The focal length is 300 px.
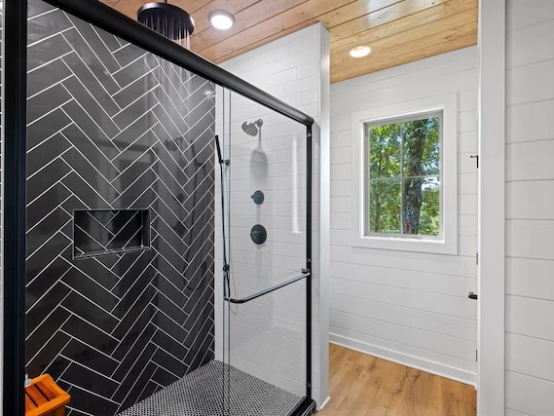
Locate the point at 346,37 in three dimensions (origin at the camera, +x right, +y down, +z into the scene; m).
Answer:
(0.47, -1.17, 2.07)

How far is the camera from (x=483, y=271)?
1.28m

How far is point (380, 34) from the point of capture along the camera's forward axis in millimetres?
2031

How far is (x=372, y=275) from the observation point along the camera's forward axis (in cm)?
267

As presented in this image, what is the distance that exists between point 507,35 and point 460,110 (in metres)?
1.11

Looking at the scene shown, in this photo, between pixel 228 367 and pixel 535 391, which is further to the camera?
pixel 228 367

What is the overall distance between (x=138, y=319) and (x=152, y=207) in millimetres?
732

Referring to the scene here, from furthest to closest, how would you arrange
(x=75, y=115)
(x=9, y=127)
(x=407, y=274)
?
(x=407, y=274)
(x=75, y=115)
(x=9, y=127)

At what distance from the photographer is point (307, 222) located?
201 cm

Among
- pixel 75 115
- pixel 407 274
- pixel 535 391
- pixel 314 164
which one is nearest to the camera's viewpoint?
pixel 535 391

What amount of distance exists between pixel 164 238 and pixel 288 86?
4.44 feet

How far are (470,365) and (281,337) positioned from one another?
147cm

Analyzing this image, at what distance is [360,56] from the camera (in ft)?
7.64

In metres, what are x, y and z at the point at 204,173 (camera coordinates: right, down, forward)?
(-0.49, -0.23, 2.04)

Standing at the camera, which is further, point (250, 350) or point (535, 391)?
point (250, 350)

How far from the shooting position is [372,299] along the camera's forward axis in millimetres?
2674

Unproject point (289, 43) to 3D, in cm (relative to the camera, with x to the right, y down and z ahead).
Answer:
(8, -111, 204)

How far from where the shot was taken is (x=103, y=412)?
1764mm

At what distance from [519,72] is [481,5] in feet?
1.10

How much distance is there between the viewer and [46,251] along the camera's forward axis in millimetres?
1525

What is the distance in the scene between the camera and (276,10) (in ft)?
5.79

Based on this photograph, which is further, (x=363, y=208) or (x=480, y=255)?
(x=363, y=208)

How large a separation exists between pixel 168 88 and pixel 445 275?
8.12ft
